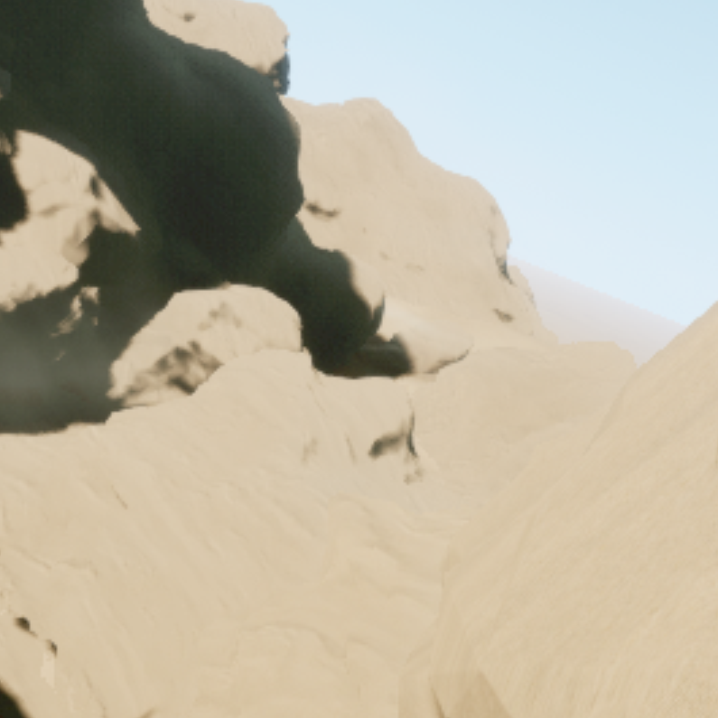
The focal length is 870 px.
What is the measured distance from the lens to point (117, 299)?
72307mm

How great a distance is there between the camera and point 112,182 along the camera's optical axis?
71.6 metres

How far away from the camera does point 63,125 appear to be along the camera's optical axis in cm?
7150

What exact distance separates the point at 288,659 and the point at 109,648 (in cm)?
2124

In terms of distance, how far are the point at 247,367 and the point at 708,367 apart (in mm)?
51432

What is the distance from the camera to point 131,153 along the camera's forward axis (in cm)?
7802

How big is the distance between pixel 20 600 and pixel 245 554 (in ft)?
33.7

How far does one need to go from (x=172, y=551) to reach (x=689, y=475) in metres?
39.9

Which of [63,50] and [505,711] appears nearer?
[505,711]

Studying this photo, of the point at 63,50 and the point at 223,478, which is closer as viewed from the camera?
the point at 223,478

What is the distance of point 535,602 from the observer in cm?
377

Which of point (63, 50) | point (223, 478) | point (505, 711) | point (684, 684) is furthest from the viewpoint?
point (63, 50)

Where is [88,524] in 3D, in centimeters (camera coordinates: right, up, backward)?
(-1316, -845, -4323)

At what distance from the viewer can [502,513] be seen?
603 centimetres

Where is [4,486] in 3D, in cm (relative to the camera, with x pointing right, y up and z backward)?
(-1827, -707, -4663)

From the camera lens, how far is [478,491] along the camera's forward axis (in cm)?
7540

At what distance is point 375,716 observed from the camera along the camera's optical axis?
16.4 metres

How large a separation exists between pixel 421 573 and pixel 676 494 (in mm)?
16881

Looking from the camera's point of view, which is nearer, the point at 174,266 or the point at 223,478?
the point at 223,478

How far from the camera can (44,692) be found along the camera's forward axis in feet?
129

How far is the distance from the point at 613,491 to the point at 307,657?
52.4ft

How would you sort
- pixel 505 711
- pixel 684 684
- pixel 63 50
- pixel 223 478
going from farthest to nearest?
1. pixel 63 50
2. pixel 223 478
3. pixel 505 711
4. pixel 684 684

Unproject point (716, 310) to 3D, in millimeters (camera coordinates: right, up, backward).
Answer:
(1807, 219, -4343)
